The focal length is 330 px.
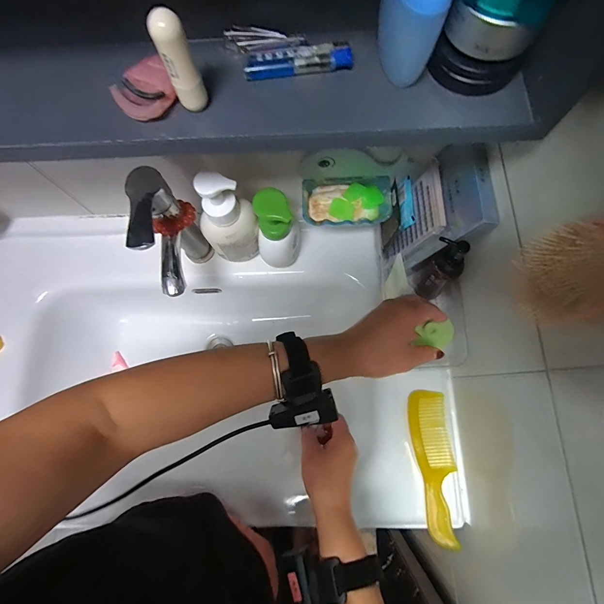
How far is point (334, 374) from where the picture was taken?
12.56 inches

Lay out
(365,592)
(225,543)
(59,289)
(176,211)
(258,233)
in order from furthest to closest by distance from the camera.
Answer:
(59,289) → (258,233) → (176,211) → (225,543) → (365,592)

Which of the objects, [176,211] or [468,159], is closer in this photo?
[468,159]

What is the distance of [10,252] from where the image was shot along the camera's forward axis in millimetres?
607

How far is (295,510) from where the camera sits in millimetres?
474

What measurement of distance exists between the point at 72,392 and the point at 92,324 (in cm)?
47.2

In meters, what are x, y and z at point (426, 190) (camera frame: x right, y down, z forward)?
(0.175, -0.157, 0.457)

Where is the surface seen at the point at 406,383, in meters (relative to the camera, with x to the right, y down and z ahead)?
(0.166, 0.130, 0.517)

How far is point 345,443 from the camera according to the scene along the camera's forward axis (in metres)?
0.40

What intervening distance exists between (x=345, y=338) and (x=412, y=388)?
0.24 metres

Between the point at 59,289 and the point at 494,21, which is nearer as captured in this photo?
the point at 494,21

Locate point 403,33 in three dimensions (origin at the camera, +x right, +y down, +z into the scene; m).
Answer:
(0.071, -0.187, 0.227)

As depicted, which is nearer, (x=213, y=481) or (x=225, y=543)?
(x=225, y=543)

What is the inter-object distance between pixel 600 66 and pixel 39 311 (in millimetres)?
826

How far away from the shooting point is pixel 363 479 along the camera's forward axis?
50.4cm

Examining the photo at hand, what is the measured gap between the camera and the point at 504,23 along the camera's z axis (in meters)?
0.21

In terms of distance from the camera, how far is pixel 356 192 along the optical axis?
48.8 cm

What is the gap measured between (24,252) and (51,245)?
0.05 meters

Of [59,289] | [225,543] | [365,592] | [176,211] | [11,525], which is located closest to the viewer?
[11,525]

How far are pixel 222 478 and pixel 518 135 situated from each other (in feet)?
1.79

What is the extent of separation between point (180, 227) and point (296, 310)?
31.8cm

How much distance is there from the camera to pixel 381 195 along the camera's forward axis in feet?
1.58

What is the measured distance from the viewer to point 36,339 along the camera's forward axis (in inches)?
25.26
